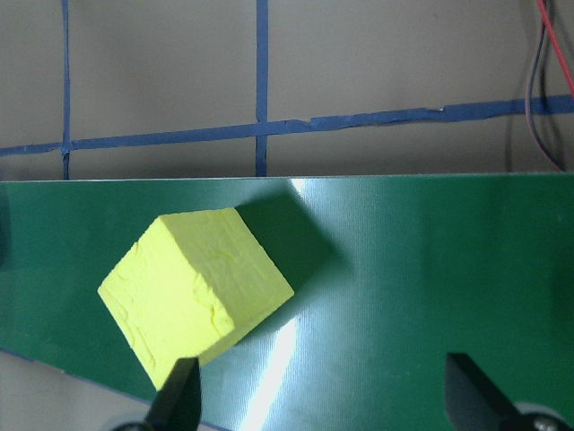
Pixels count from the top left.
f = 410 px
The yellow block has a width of 84 millimetres.
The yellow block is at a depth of 188 millimetres.
